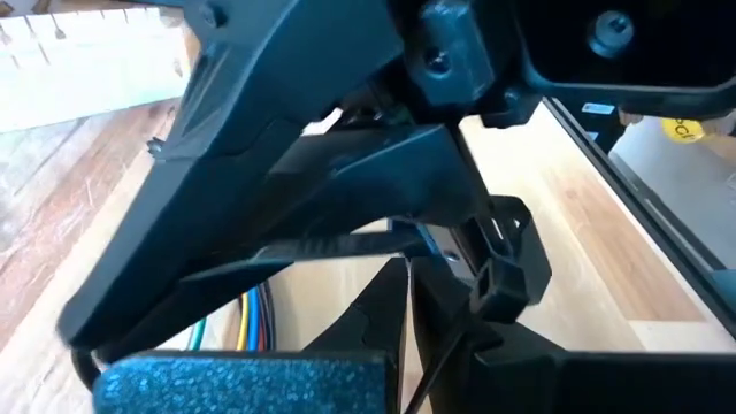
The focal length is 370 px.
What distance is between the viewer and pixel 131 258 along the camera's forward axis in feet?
0.204

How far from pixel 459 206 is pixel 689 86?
0.049 m

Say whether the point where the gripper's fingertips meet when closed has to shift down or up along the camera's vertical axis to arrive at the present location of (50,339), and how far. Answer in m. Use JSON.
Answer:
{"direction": "down", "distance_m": 0.030}

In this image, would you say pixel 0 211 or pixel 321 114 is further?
pixel 0 211

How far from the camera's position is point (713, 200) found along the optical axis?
5.182 ft

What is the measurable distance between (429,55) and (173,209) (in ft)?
0.187

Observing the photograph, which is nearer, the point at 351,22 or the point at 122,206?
the point at 351,22

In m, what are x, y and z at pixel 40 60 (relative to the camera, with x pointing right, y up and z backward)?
(-0.191, 0.087, -0.213)

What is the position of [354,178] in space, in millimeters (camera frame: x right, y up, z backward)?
(-3, 7, -81)

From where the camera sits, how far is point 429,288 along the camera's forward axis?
0.083 m

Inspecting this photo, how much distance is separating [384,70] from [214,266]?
54 millimetres

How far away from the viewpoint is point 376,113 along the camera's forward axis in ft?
0.289

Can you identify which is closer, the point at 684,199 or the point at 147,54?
the point at 147,54

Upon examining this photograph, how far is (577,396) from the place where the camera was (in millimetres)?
35

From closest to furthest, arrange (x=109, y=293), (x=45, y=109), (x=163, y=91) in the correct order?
1. (x=109, y=293)
2. (x=45, y=109)
3. (x=163, y=91)

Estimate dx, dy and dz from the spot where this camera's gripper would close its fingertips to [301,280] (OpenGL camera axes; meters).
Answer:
(-0.043, -0.014, -0.066)

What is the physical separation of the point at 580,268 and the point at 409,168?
0.168m

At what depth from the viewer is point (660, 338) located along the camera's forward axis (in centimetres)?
17.8

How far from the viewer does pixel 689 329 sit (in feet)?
0.606

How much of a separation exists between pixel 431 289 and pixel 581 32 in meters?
0.060

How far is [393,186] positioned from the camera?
0.085m

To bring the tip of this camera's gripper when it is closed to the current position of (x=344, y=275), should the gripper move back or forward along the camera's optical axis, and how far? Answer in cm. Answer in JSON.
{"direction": "forward", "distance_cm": 7.1}

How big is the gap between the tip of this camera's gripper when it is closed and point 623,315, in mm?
144

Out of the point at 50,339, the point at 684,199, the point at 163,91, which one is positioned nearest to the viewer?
the point at 50,339

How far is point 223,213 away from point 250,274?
1.4cm

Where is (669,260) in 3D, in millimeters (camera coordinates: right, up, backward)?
(178, -30, -220)

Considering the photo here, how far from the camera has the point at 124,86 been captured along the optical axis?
251 mm
